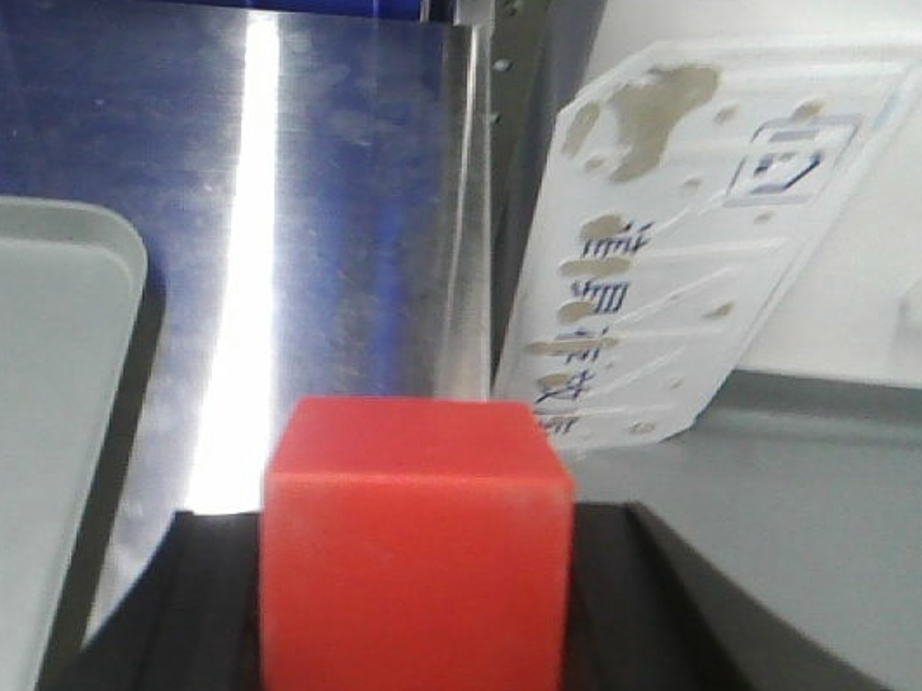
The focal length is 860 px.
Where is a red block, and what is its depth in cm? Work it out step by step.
Location: (415, 549)
Edges: (262, 573), (566, 584)
Apparent span = sqrt((566 - 262)^2 + (584 - 573)^2) = 304 px
True span: about 3.3 cm
Depth = focal length * true span / apparent span = 860 * 3.3 / 304 = 9.3 cm
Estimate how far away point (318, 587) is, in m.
0.09
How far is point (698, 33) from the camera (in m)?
0.66
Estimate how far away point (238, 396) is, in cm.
31.0
